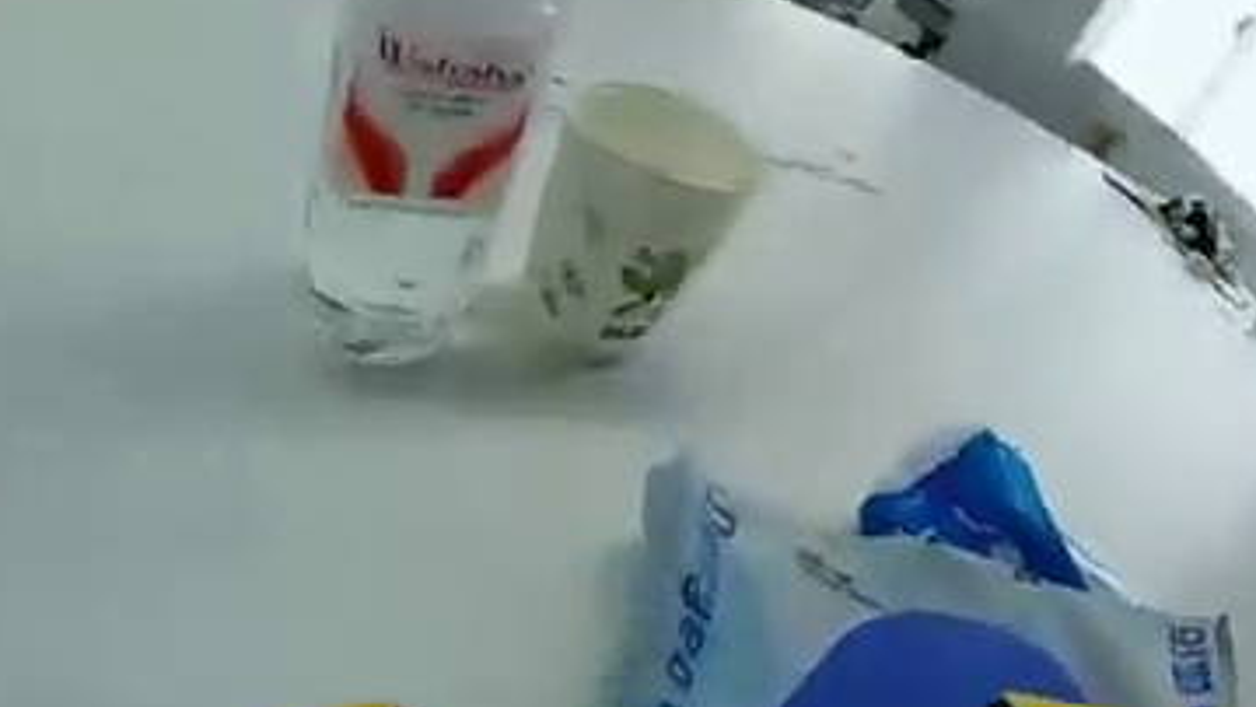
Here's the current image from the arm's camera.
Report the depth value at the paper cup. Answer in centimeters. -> 20.2
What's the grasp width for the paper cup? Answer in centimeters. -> 5.6
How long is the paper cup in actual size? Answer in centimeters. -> 9.7
